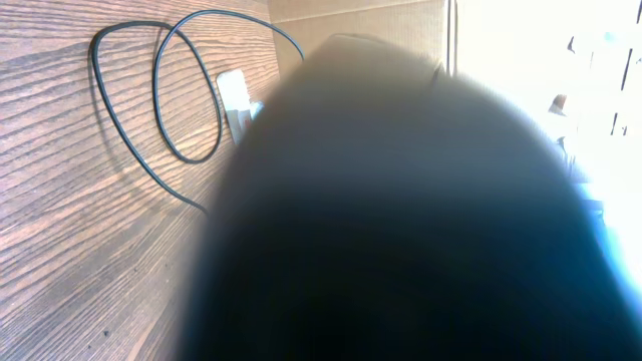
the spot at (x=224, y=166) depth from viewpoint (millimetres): 528
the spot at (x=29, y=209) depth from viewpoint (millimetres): 236
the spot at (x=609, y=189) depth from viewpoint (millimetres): 877
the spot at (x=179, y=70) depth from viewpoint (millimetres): 428
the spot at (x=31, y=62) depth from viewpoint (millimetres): 245
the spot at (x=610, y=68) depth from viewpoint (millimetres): 763
